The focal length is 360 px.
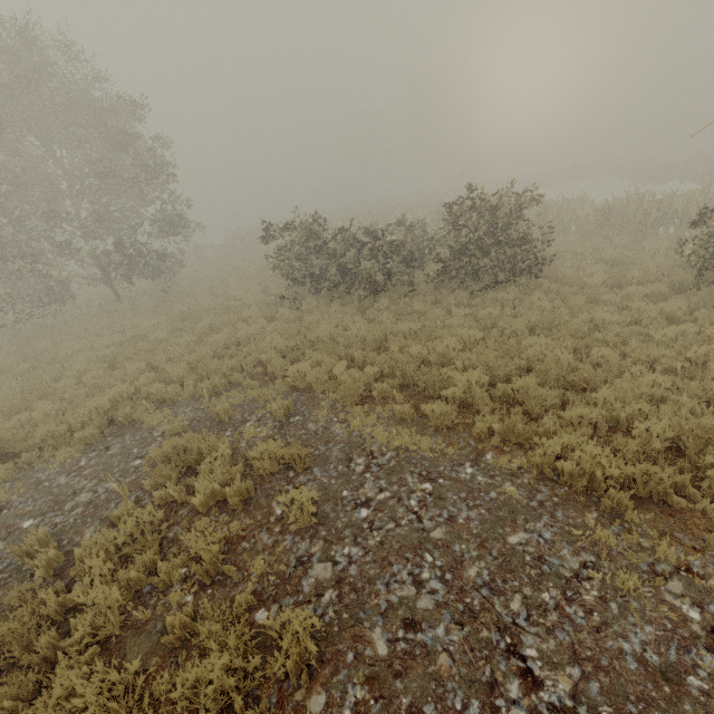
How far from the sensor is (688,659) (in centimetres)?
327

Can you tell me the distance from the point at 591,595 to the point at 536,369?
4.74m

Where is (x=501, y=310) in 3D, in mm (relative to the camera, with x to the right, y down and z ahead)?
(4588, -1470, 11336)

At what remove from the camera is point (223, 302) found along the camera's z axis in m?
16.2

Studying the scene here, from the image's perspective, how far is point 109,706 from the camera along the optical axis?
333cm

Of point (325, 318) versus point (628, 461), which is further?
point (325, 318)

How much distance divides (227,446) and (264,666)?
3.89 metres

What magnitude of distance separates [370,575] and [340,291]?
12.0 m

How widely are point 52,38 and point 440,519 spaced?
77.5ft

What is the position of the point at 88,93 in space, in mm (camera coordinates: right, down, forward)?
(-12483, -12275, 16609)

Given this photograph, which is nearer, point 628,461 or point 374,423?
point 628,461

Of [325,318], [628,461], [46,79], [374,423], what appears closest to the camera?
[628,461]

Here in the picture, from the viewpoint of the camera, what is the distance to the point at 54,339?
1531 cm

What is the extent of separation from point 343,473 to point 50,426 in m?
7.11

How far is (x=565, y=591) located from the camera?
3.93 metres

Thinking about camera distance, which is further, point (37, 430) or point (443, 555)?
point (37, 430)

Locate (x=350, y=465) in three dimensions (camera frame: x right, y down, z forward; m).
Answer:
(-0.11, 1.90, 6.22)

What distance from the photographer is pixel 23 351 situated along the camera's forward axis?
13422mm

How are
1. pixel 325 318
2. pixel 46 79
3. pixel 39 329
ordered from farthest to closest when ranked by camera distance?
1. pixel 39 329
2. pixel 46 79
3. pixel 325 318

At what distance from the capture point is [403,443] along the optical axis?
6398 millimetres

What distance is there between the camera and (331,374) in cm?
939

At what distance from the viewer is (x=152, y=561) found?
4.98m
